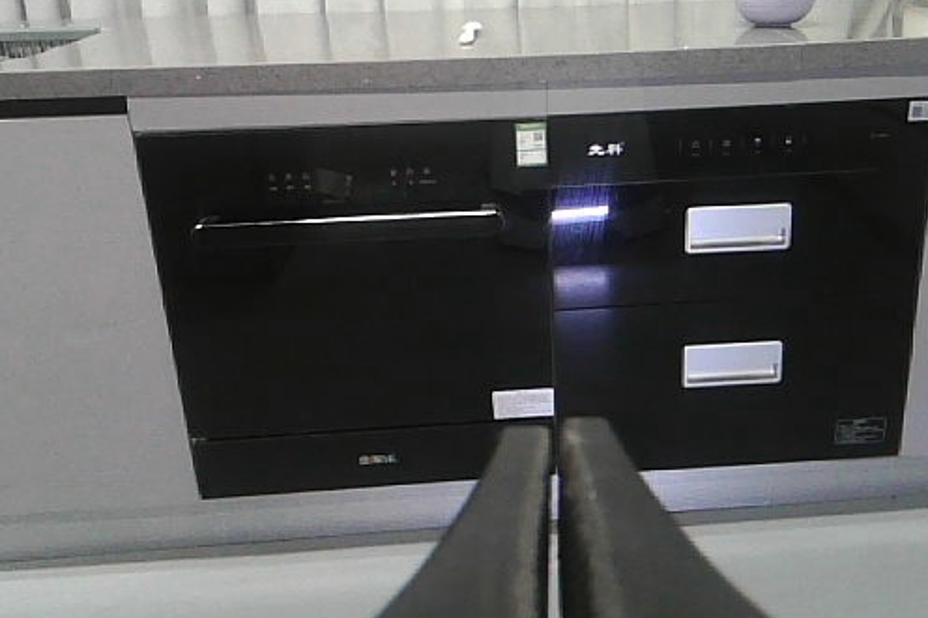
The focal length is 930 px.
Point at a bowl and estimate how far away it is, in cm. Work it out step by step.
Position in the image: (766, 4)
Opposite edges: (738, 5), (811, 5)
Apparent size = 811 - 738 = 73 px
Physical size ≈ 11.1 cm
Depth = focal length · physical size / apparent size = 930 · 11.1 / 73 = 141.4 cm
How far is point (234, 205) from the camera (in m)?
1.373
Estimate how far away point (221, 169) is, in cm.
135.3
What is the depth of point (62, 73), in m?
1.291
